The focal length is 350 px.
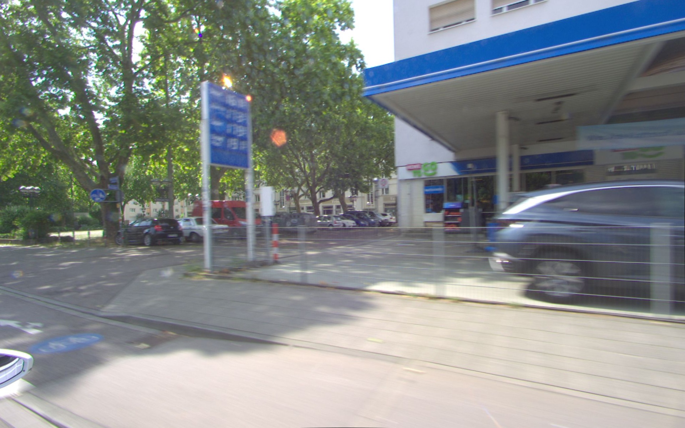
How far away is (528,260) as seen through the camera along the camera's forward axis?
469 cm

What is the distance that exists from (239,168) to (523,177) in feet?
46.8

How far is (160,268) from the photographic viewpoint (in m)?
9.72

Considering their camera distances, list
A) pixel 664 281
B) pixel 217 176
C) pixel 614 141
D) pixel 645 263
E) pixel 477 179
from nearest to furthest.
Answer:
pixel 664 281 < pixel 645 263 < pixel 614 141 < pixel 477 179 < pixel 217 176

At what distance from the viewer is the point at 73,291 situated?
7.48m

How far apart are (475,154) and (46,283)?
1727 cm

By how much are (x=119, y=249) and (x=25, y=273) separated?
229 inches

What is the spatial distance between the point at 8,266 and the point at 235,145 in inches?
375

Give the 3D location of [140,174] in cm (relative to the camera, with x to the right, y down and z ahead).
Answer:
(-3611, -787, 6236)

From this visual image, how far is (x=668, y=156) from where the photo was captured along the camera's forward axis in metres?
14.5

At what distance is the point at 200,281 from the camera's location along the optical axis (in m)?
7.26

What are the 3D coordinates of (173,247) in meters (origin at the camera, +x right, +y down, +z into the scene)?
(-8.12, 1.24, 16.77)

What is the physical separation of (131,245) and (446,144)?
16.1m

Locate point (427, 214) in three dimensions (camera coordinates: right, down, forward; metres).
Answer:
(4.73, -0.31, 19.46)

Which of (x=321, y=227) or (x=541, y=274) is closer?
(x=541, y=274)

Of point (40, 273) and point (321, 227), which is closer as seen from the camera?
point (40, 273)

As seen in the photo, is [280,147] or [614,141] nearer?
[614,141]

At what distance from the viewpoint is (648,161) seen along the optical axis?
48.6 ft

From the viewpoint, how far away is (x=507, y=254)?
4.91 metres

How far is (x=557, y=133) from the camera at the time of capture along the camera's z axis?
14.6 meters

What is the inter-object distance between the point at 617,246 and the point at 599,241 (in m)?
0.20

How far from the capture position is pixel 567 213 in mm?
4886

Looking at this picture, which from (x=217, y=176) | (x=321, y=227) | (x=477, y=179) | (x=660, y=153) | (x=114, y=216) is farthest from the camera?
(x=321, y=227)
